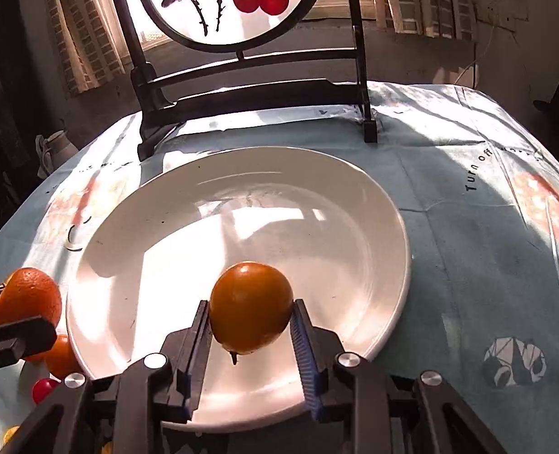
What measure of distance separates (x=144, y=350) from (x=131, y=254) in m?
0.10

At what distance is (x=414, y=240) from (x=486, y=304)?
0.252 ft

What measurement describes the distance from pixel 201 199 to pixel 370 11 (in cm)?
88.9

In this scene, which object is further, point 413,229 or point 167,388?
point 413,229

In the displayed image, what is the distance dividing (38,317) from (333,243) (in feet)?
0.64

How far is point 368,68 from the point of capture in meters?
0.83

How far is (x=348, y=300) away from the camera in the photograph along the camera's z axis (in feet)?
0.56

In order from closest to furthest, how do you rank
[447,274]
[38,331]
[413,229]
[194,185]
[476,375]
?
[38,331]
[476,375]
[447,274]
[413,229]
[194,185]

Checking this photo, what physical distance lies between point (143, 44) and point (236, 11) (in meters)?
0.85

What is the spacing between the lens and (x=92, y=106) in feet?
3.46

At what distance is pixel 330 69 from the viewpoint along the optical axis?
838 mm

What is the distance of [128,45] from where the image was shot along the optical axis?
0.34 meters

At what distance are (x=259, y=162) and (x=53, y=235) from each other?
0.29 meters

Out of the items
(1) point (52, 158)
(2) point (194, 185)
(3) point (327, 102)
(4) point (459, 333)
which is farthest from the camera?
(1) point (52, 158)

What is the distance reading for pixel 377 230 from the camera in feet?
0.64

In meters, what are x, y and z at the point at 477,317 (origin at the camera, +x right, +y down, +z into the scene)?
(0.129, 0.055, 0.139)

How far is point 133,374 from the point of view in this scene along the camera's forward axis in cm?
6.4

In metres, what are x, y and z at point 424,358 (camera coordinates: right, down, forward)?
(0.087, 0.075, 0.135)

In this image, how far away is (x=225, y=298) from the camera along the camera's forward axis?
104 millimetres

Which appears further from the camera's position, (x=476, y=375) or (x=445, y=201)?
(x=445, y=201)

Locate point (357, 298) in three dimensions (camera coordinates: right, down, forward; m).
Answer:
(0.050, 0.044, 0.168)

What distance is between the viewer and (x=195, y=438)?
4.66 inches

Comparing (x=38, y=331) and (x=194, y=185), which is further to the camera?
(x=194, y=185)
